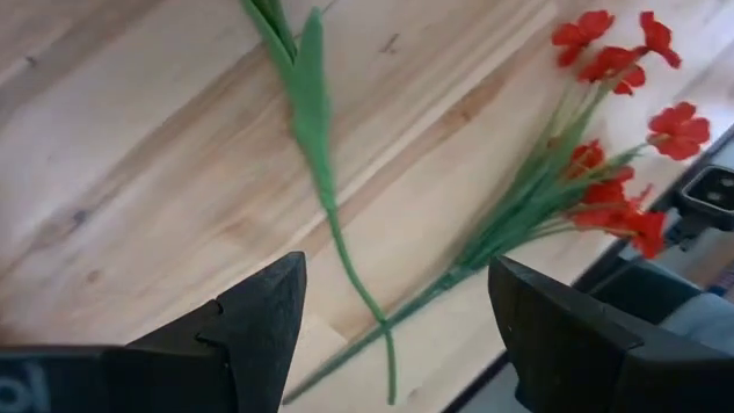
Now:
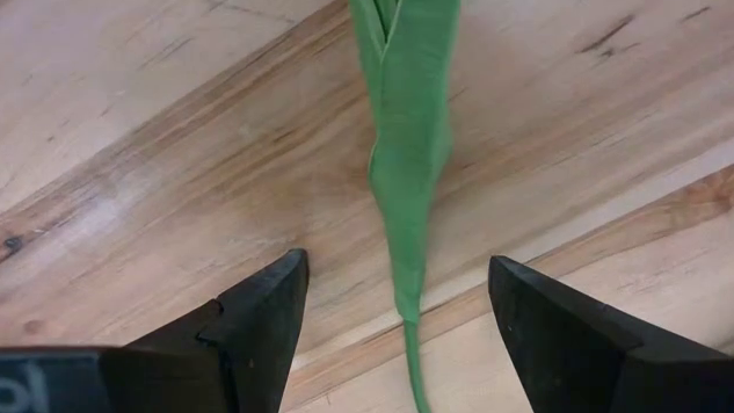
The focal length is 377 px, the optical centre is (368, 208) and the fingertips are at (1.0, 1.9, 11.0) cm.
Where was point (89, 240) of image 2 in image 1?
[131, 204]
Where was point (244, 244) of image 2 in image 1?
[229, 185]
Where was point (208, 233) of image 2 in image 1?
[207, 182]
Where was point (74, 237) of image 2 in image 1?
[121, 204]
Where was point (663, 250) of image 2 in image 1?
[448, 146]
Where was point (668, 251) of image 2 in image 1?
[451, 146]
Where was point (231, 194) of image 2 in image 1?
[218, 156]
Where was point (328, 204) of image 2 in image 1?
[274, 151]
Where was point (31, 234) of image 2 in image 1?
[92, 207]
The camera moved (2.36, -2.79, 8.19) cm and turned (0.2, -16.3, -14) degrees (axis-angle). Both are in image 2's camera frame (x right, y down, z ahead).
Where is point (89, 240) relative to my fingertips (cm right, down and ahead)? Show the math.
In image 1: (131, 204)
Lens distortion: small
With the camera's turn undone = (131, 204) rotated by (-0.2, 16.3, 14) degrees = (267, 167)
Shift in x = 267 − 89 = 178 px
Pixels from centre = 267 − 368 = -101 px
Depth = (focal length × move right − pixels from centre × move ahead) / shift = (377 × 2.36 − (-101) × 8.19) / 178 = (889.72 − (-827.19)) / 178 = 1716.91 / 178 = 9.6 cm
Right of the camera ≈ -7.3 cm
Down from the camera ≈ 0.8 cm
From the fingertips = (right, down, depth) − fingertips = (-7.3, 0.8, 9.6) − (1.0, 1.9, 11.0) = (-8.3, -1.1, -1.4) cm
Between the fingers? no
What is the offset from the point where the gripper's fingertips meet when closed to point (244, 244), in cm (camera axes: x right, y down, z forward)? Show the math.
In image 1: (229, 185)
Lens distortion: small
With the camera's turn undone = (229, 185) rotated by (-0.2, 16.3, 14) degrees = (350, 169)
Shift in x = 350 − 244 = 106 px
Pixels from centre = 350 − 368 = -18 px
Depth = (focal length × move right − pixels from centre × move ahead) / shift = (377 × 2.36 − (-18) × 8.19) / 106 = (889.72 − (-147.42)) / 106 = 1037.14 / 106 = 9.8 cm
Right of the camera = (x − centre x) × depth / focal length = (244 − 368) × 9.8 / 377 = -3.2 cm
Down from the camera = (y − centre y) × depth / focal length = (244 − 208) × 9.8 / 377 = 0.9 cm
From the fingertips = (right, down, depth) − fingertips = (-3.2, 0.9, 9.8) − (1.0, 1.9, 11.0) = (-4.2, -1.0, -1.2) cm
Between the fingers? maybe
